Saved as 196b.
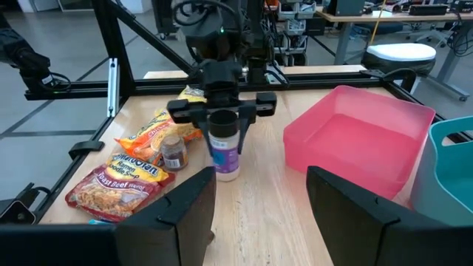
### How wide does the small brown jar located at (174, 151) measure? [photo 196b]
4.1 cm

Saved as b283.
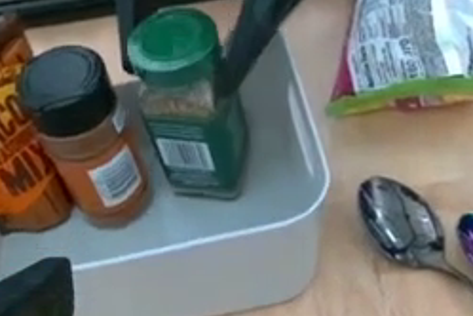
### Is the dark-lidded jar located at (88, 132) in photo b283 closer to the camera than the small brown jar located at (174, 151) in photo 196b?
Yes

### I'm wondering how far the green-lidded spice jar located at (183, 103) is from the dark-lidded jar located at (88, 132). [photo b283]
4.8 cm

